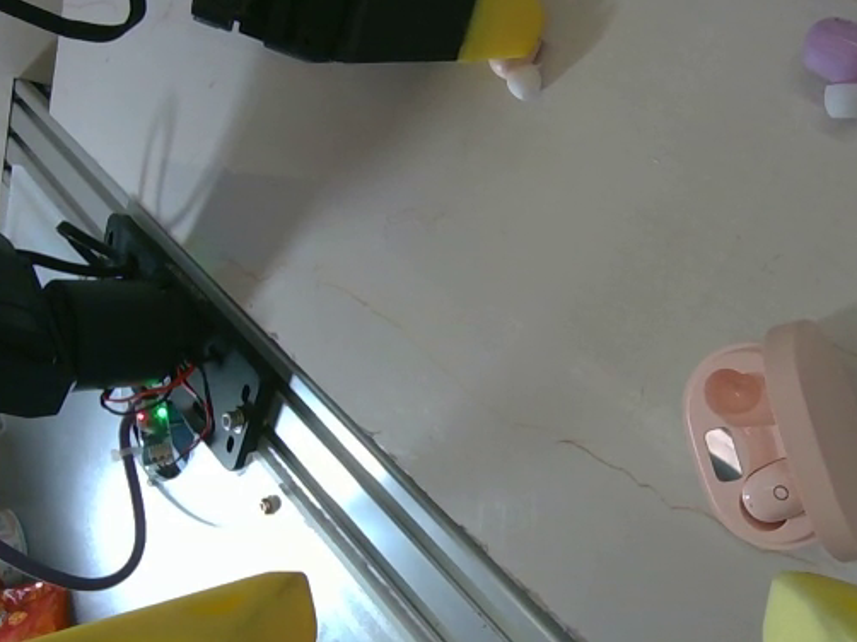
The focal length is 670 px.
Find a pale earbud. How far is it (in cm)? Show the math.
Position in the image: (770, 497)
Edges: (760, 468), (779, 521)
Size in pixels = √((779 - 760)² + (521 - 468)²) = 56 px
Real size ≈ 1.5 cm
Distance = focal length · real size / size in pixels = 670 · 1.5 / 56 = 17.9 cm
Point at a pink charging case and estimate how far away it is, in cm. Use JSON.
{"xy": [775, 400], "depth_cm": 15.2}
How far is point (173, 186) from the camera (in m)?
0.409
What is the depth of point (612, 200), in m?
0.231
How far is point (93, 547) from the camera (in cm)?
53.2
